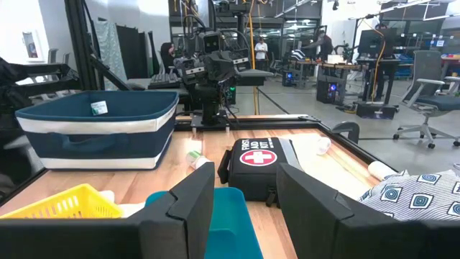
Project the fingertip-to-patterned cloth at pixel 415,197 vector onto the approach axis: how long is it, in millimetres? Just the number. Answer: 101
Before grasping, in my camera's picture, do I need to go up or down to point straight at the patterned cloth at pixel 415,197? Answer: down
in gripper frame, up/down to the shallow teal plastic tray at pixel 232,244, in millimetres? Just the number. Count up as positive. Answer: -194
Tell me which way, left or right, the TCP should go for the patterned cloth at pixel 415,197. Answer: right
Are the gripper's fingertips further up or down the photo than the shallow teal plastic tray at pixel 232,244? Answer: up
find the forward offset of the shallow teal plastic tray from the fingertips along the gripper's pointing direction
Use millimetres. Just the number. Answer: 142
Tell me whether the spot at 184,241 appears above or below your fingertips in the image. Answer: below
